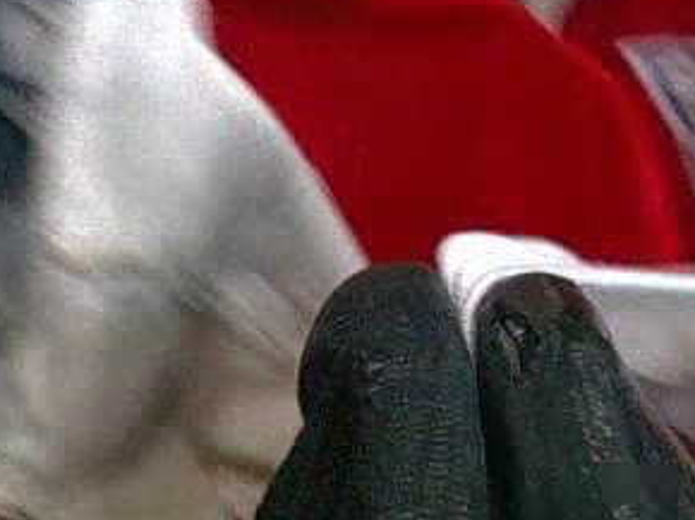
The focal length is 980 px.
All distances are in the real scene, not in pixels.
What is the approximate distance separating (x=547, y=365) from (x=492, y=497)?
0.039 feet

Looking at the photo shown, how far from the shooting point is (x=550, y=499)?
0.206 ft

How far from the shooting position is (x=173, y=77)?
43.5 centimetres

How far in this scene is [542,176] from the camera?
1.625 ft

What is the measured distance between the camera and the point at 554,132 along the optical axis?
1.583ft

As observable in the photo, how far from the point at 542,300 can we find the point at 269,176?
1.199 ft

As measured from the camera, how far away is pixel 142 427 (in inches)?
21.55

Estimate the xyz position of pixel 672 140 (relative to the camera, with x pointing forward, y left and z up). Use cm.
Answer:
(71.7, -24.0, 8.8)

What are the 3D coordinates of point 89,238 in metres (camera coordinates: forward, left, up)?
(0.437, 0.113, 0.009)

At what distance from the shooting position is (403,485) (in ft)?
0.203

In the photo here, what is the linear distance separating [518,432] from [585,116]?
1.385 ft

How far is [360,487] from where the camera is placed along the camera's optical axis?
63 millimetres

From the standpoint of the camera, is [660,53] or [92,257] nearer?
[92,257]

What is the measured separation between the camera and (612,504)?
0.061m

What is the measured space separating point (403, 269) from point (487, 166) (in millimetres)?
431

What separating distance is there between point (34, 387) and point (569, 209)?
275 millimetres

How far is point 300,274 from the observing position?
0.469 m

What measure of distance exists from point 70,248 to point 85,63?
0.267 feet

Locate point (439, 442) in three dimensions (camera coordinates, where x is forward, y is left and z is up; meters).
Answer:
(0.065, -0.006, -0.012)
